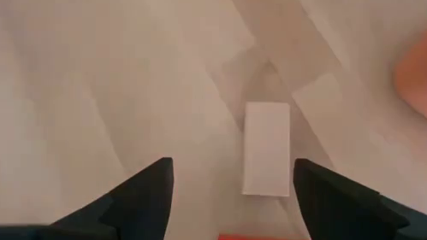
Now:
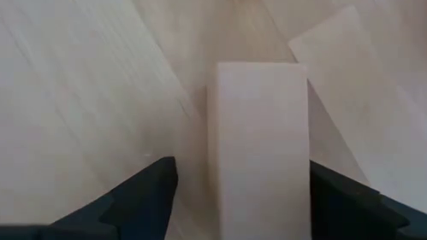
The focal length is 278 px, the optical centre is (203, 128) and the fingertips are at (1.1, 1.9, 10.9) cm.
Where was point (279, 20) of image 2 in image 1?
[286, 81]
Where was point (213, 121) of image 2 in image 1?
[245, 133]
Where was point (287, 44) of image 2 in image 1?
[291, 96]
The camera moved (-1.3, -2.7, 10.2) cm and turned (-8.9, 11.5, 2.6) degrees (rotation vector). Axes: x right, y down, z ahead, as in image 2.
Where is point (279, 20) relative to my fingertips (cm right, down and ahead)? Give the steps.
Same point in image 1: (286, 81)
Lens distortion: small
Without the rotation = (286, 81) rotated by (8.9, -11.5, -2.6) degrees = (227, 35)
Disparity in x = 227 − 279 = -52 px
Pixels from centre = 227 − 203 = 24 px
Depth = (focal length × move right − pixels from centre × move ahead) ÷ disparity = (278 × (-1.3) − 24 × 10.2) ÷ (-52) = (-361.4 − 244.8) ÷ (-52) = -606.2 ÷ (-52) = 11.7 cm
Right of the camera = (x − centre x) × depth ÷ focal length = (279 − 203) × 11.7 ÷ 278 = 3.2 cm
Down from the camera = (y − centre y) × depth ÷ focal length = (20 − 128) × 11.7 ÷ 278 = -4.5 cm
From the fingertips = (right, down, depth) − fingertips = (3.2, -4.5, 11.7) − (1.1, 1.9, 10.9) = (2.1, -6.4, 0.8) cm
Is that point where the fingertips would close? no
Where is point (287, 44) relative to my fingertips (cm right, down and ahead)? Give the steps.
Same point in image 1: (291, 96)
Lens distortion: small
Without the rotation = (291, 96) rotated by (8.9, -11.5, -2.6) degrees = (232, 51)
Disparity in x = 232 − 287 = -55 px
Pixels from centre = 232 − 203 = 29 px
Depth = (focal length × move right − pixels from centre × move ahead) ÷ disparity = (278 × (-1.3) − 29 × 10.2) ÷ (-55) = (-361.4 − 295.8) ÷ (-55) = -657.2 ÷ (-55) = 11.9 cm
Right of the camera = (x − centre x) × depth ÷ focal length = (287 − 203) × 11.9 ÷ 278 = 3.6 cm
Down from the camera = (y − centre y) × depth ÷ focal length = (44 − 128) × 11.9 ÷ 278 = -3.6 cm
From the fingertips = (right, down, depth) − fingertips = (3.6, -3.6, 11.9) − (1.1, 1.9, 10.9) = (2.5, -5.5, 1.0) cm
Is that point where the fingertips would close? no
